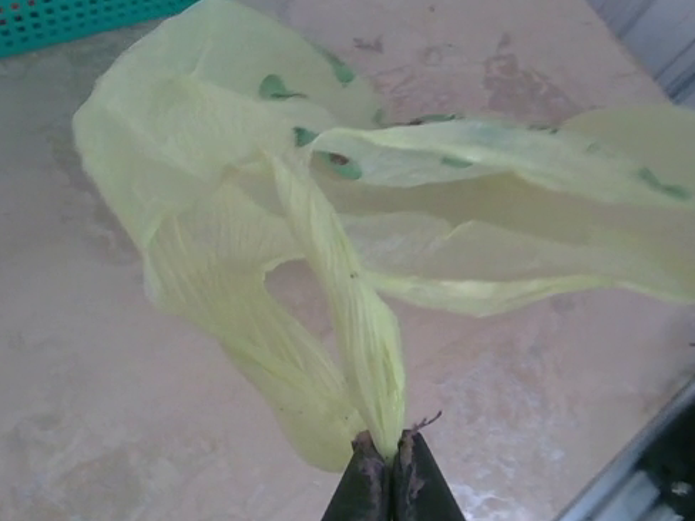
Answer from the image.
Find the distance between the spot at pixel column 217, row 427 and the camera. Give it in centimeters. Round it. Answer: 37 cm
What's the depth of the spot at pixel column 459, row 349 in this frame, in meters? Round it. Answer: 0.44 m
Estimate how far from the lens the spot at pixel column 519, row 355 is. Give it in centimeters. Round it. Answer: 45 cm
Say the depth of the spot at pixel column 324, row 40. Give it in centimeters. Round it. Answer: 53 cm
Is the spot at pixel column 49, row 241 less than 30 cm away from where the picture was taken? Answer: no
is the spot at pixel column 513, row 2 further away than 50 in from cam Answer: no
